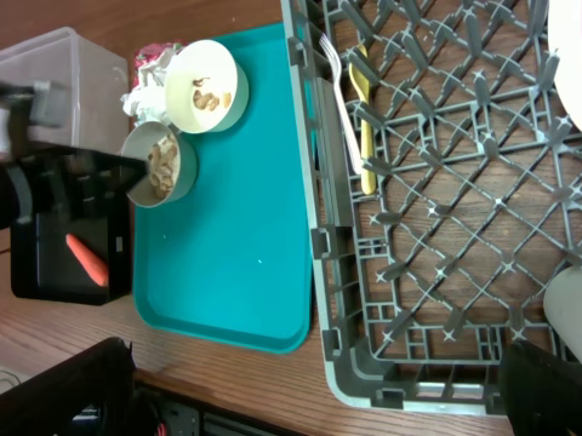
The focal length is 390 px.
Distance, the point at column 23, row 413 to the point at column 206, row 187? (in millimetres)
510 mm.

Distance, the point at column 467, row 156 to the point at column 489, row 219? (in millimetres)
66 mm.

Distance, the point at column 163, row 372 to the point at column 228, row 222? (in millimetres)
258 mm.

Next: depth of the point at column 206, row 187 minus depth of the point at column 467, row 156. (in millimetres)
182 mm.

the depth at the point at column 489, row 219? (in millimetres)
374 mm.

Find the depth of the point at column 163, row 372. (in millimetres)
604 mm.

